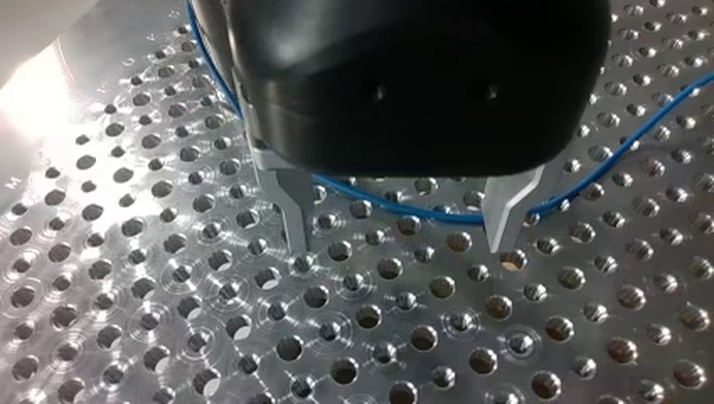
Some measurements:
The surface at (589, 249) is 0 mm above the table.
